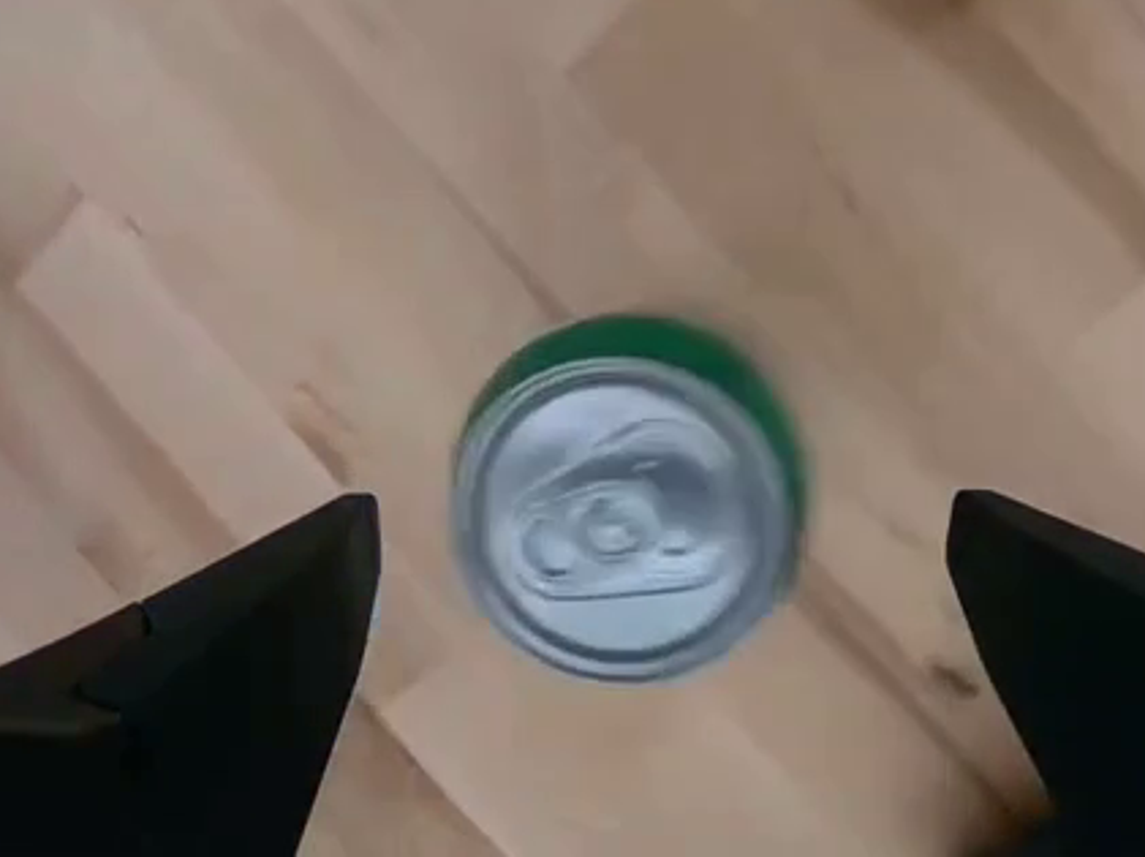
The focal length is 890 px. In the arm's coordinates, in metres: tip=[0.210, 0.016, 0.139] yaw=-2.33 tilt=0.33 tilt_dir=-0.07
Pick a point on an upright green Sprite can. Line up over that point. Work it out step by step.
Upright green Sprite can: pixel (626, 518)
Spot straight below the gripper: (716, 441)
Error right in the image ~ -0.017 m
Error up in the image ~ -0.016 m
Image right, in the arm's axes = (cos(yaw), sin(yaw)) = (cos(-2.33), sin(-2.33)) = (-0.688, -0.725)
Image up, in the arm's axes = (-sin(yaw), cos(yaw)) = (0.725, -0.688)
Move = error right * image right + error up * image up = -0.017 * (-0.688, -0.725) + (-0.016) * (0.725, -0.688) = (0.000, 0.023) m
Goal = tip + move = (0.210, 0.016) + (0.000, 0.023) = (0.210, 0.039) m
Length of the move = sqrt(0.000**2 + 0.023**2) = 0.023 m
Lined up already (within 0.02 m)? 0.023 >= 0.02, so no
